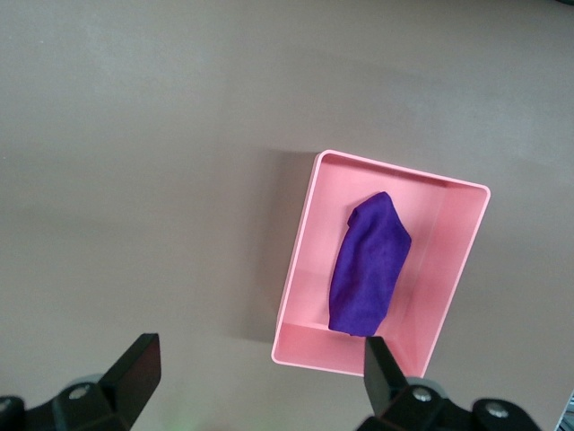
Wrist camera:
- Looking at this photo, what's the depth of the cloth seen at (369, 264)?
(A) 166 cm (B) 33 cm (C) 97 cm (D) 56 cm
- D
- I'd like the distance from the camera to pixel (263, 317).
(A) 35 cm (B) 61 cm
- B
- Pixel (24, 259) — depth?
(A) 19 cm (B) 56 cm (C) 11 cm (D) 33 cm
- B
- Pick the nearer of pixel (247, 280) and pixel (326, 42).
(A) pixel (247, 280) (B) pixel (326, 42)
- B
